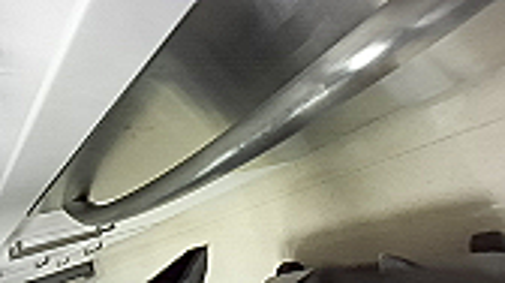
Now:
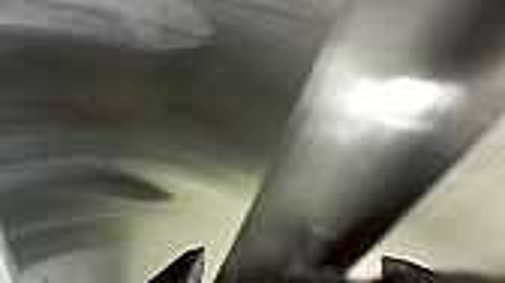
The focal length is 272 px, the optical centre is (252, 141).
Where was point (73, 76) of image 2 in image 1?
[264, 54]
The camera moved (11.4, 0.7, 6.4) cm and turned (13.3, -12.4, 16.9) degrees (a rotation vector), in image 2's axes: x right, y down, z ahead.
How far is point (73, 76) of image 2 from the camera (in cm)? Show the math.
Same point in image 1: (264, 54)
Lens distortion: small
Without the rotation = (264, 54) rotated by (-13.3, 12.4, -16.9) degrees = (305, 110)
Disparity in x = 305 − 73 = 232 px
Pixels from centre = 305 − 252 = 53 px
Depth = (focal length × move right − pixels from centre × move ahead) / disparity = (272 × 11.4 − 53 × 6.4) / 232 = (3100.8 − 339.2) / 232 = 2761.6 / 232 = 11.9 cm
